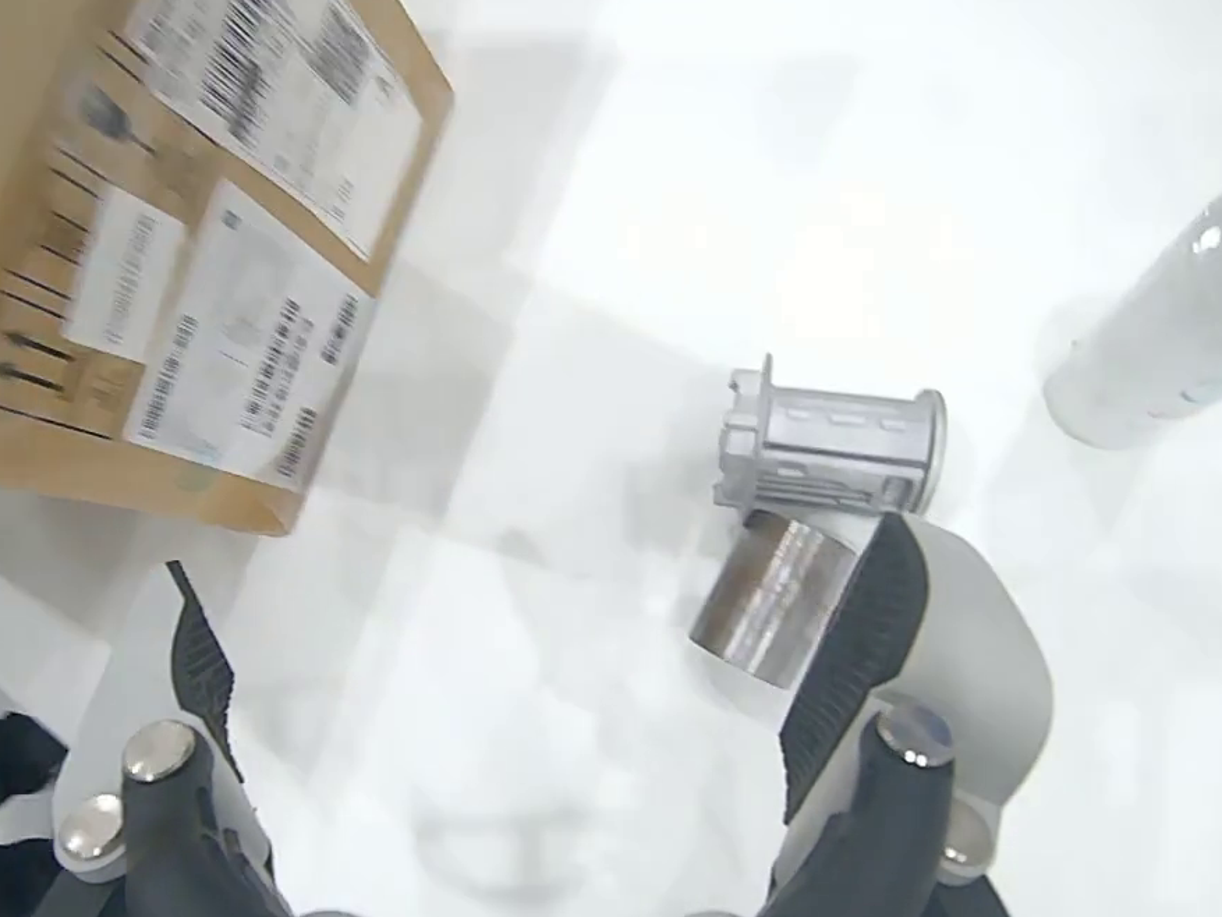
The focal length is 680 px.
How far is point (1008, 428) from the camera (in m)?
0.23
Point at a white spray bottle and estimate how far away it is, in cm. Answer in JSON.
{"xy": [1214, 324], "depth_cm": 14.1}
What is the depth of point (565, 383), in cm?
28.9
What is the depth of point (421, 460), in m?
0.31
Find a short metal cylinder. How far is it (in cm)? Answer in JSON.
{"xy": [761, 598], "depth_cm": 22.3}
